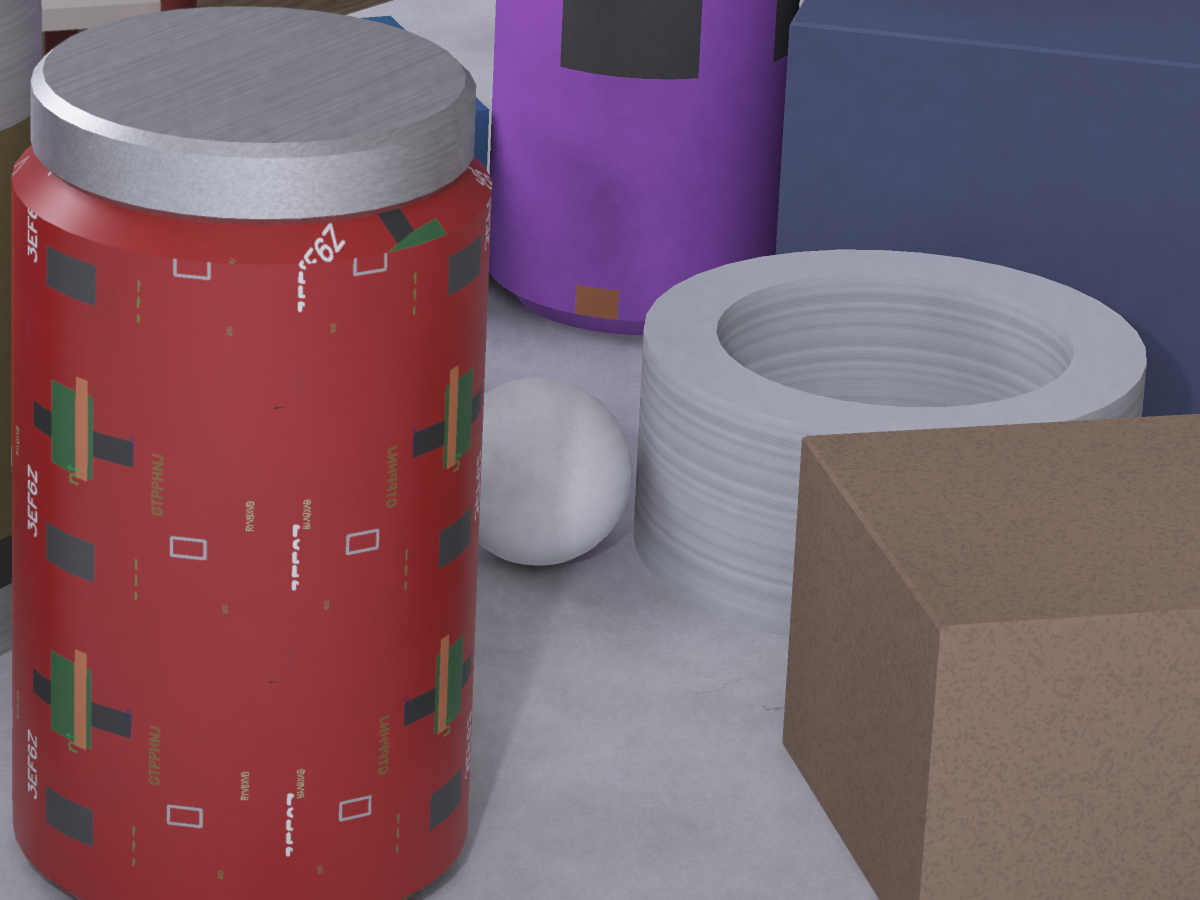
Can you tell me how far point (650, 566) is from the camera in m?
1.079

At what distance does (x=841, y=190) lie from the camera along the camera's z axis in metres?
1.141

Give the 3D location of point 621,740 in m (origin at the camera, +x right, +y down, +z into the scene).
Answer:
(0.004, 0.057, 1.004)

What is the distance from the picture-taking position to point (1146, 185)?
3.694 feet

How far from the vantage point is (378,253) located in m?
0.871

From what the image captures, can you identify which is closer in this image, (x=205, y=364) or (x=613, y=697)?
(x=205, y=364)

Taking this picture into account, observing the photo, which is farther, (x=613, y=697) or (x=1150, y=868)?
(x=613, y=697)

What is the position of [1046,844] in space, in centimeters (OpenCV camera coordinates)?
(8.1, 7.2, 92.2)

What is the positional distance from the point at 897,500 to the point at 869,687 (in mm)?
36

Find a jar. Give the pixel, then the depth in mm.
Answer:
[246, 457], 878 mm

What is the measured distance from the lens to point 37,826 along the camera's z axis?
92.7cm

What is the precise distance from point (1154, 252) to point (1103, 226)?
0.013m

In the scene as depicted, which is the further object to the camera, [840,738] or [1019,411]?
[1019,411]

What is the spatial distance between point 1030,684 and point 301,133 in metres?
0.165

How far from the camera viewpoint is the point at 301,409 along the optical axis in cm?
87.6

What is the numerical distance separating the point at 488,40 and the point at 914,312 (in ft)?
1.035

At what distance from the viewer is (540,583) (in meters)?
1.071

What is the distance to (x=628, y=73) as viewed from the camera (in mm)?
1173
